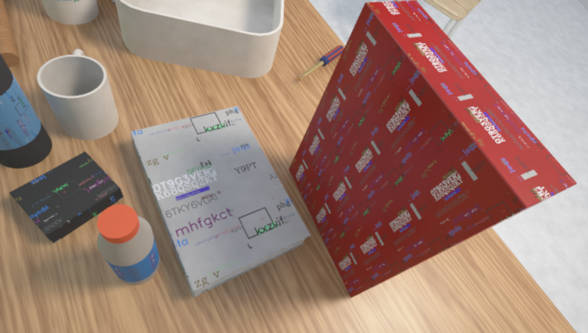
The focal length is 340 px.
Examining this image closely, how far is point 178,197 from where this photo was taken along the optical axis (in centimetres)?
40.0

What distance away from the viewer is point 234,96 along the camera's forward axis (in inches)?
21.68

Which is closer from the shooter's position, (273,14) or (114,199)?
(114,199)

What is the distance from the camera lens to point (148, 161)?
41.4 cm

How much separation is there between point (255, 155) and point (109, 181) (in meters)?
0.179

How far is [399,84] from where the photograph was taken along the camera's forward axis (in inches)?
10.52

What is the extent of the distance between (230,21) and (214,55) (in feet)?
0.473

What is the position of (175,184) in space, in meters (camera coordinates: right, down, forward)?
(-0.144, 0.021, 0.408)

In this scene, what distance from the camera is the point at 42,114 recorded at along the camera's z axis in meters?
0.450

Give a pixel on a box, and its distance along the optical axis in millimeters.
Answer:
(67, 196), 376 millimeters

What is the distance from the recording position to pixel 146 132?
43.5 cm

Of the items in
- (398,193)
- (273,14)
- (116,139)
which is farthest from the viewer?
(273,14)

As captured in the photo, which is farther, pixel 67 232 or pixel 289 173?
pixel 289 173

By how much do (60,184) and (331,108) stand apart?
317 mm

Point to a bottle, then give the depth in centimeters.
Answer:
[127, 244], 28.8 centimeters

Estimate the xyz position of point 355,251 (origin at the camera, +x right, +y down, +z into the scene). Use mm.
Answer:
(71, 98, 386)

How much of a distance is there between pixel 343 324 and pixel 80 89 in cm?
45.9

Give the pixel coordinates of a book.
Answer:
(217,196)

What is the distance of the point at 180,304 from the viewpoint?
0.372 m

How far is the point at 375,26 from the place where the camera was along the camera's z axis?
0.902 feet
